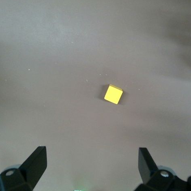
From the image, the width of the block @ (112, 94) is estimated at 5.5 cm.
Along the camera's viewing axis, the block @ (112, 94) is 54.9 cm out.
